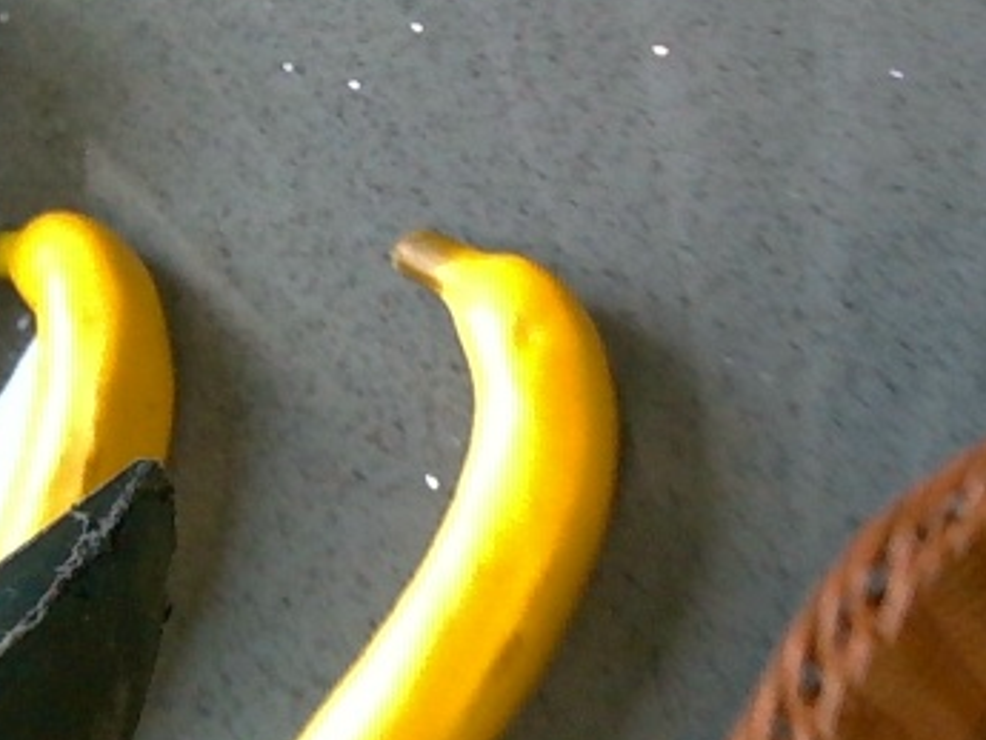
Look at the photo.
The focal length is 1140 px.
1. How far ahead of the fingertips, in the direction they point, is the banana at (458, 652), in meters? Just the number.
0.115
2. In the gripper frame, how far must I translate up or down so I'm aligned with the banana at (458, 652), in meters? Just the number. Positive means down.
0.156
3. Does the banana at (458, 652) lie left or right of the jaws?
left
